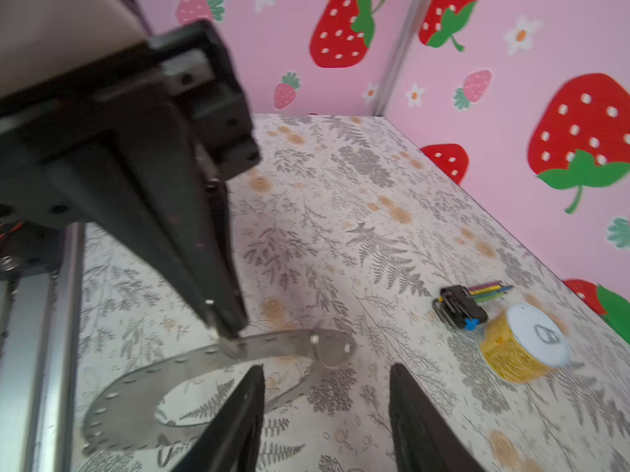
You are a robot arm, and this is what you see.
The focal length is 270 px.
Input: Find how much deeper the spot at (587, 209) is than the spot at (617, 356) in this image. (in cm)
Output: 6.9
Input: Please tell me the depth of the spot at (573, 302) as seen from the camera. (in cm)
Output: 44.8
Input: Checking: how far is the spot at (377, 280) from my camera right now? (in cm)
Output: 38.3
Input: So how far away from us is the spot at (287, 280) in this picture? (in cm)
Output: 34.9
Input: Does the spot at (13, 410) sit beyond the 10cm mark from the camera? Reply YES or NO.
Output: YES.
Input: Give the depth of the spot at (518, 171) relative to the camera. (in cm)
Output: 54.4
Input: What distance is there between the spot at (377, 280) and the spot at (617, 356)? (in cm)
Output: 39.4
